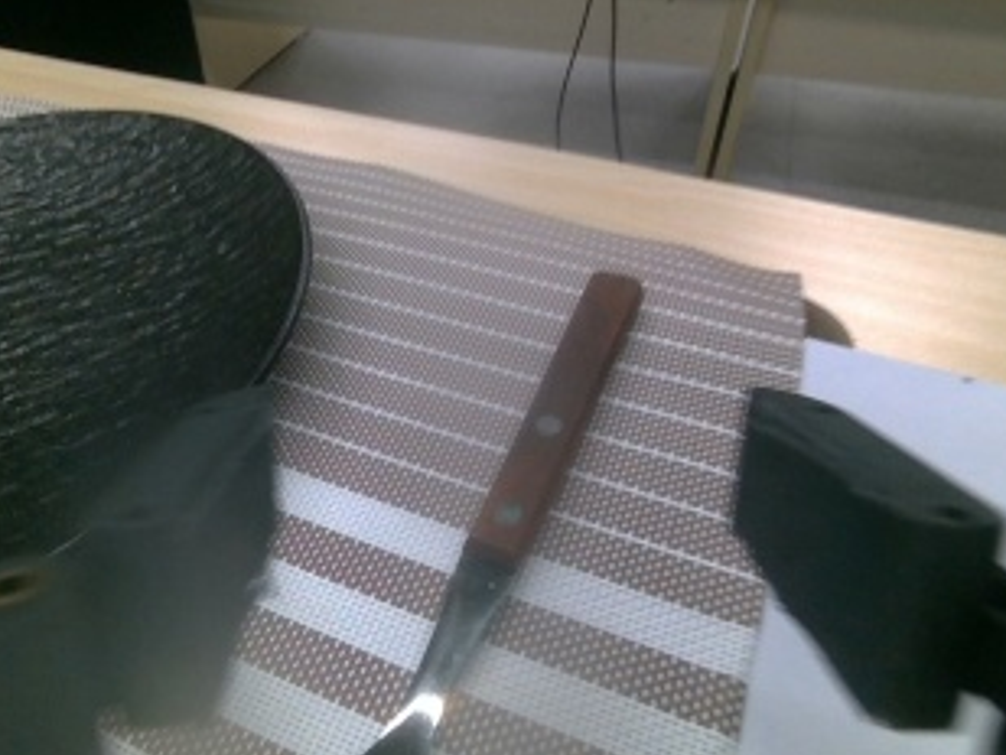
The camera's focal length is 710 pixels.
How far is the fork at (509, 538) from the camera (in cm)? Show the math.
Actual span ~ 1.4 cm
Edge pixels: (475, 521), (530, 549)
Apparent span = sqrt((530 - 475)**2 + (549 - 521)**2) = 62 px
Distance = focal length * actual span / apparent span = 710 * 1.4 / 62 = 16.0 cm
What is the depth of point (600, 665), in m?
0.140
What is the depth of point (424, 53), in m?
1.359
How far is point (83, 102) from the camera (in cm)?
35.5
